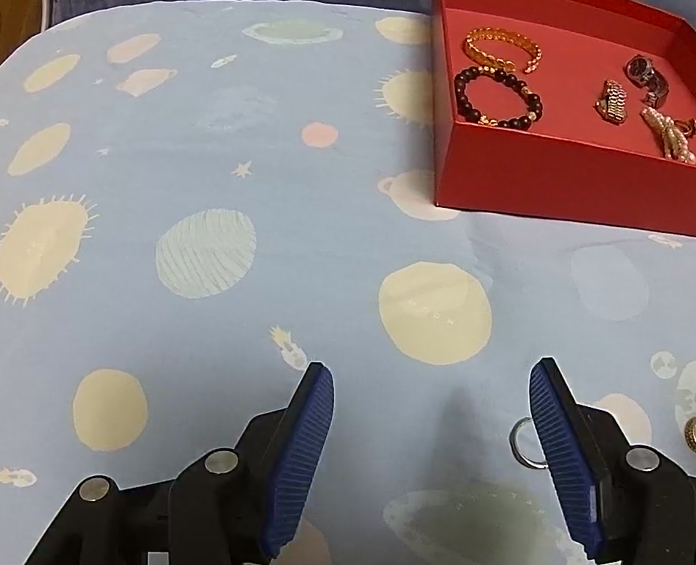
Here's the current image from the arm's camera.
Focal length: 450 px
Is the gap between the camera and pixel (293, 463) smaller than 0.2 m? Yes
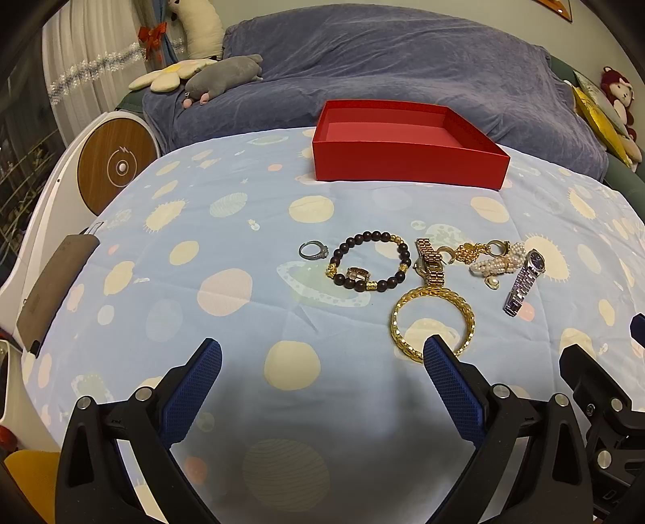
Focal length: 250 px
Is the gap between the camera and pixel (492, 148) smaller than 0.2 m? No
